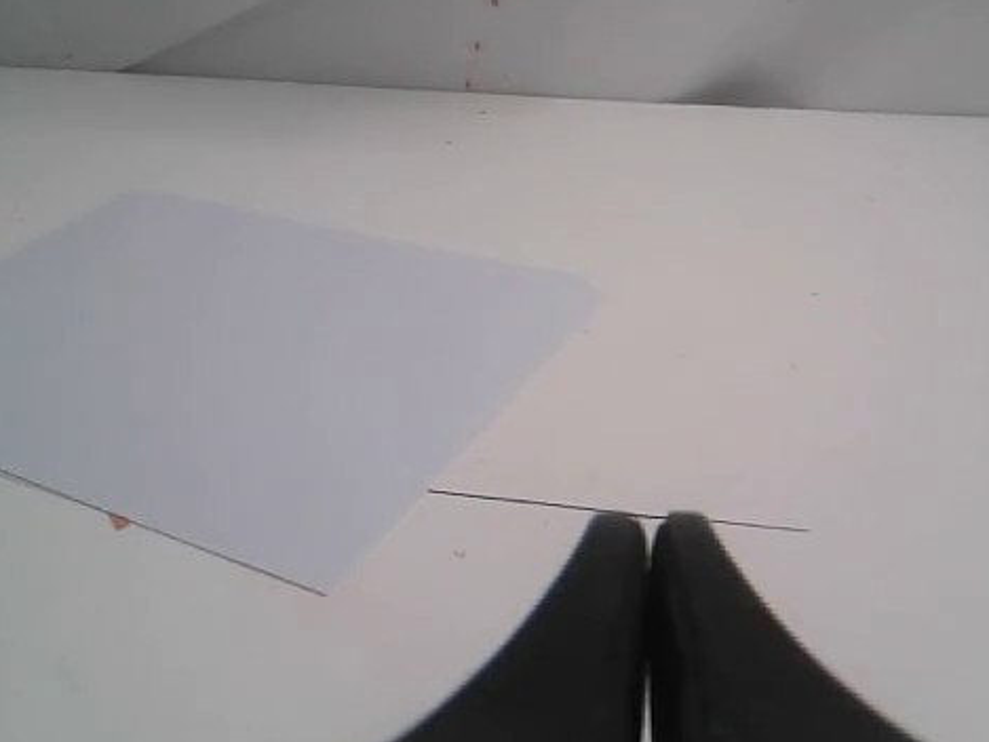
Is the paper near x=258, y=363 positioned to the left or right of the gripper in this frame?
Left.
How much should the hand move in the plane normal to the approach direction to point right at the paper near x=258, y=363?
Left by 0.161 metres and down by 0.091 metres.
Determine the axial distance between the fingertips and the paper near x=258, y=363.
0.326 metres.
